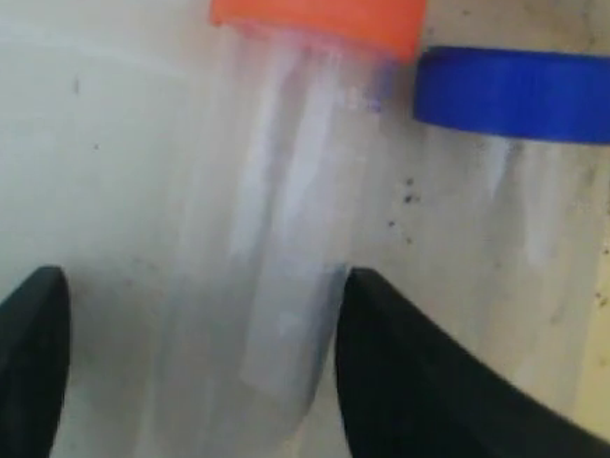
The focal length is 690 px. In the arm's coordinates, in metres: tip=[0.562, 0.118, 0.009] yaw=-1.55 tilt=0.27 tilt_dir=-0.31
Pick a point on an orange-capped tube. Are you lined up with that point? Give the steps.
Orange-capped tube: pixel (283, 234)
Where the gripper would land: (207, 316)
Gap right in the picture ≈ 0.012 m
Gap up in the picture ≈ 0.016 m
Picture right, in the arm's axes = (cos(yaw), sin(yaw)) = (cos(-1.55), sin(-1.55)) = (0.021, -1.000)
Picture up, in the arm's axes = (-sin(yaw), cos(yaw)) = (1.000, 0.021)
Move = gap right * picture right + gap up * picture up = 0.012 * (0.021, -1.000) + 0.016 * (1.000, 0.021) = (0.016, -0.012) m
Goal = tip + move = (0.562, 0.118) + (0.016, -0.012) = (0.578, 0.106) m
Length of the move = sqrt(0.016^2 + (-0.012)^2) = 0.02000 m
Lined up (within 0.02 m)? 0.02000 >= 0.02, so no
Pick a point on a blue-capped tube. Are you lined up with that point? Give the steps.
Blue-capped tube: pixel (528, 207)
Where the gripper would land: (207, 316)
Gap right in the picture ≈ 0.056 m
Gap up in the picture ≈ 0.020 m
Picture right, in the arm's axes = (cos(yaw), sin(yaw)) = (cos(-1.55), sin(-1.55)) = (0.021, -1.000)
Picture up, in the arm's axes = (-sin(yaw), cos(yaw)) = (1.000, 0.021)
Move = gap right * picture right + gap up * picture up = 0.056 * (0.021, -1.000) + 0.020 * (1.000, 0.021) = (0.021, -0.056) m
Goal = tip + move = (0.562, 0.118) + (0.021, -0.056) = (0.583, 0.062) m
Length of the move = sqrt(0.021^2 + (-0.056)^2) = 0.060 m
Lined up (within 0.02 m)? 0.060 >= 0.02, so no
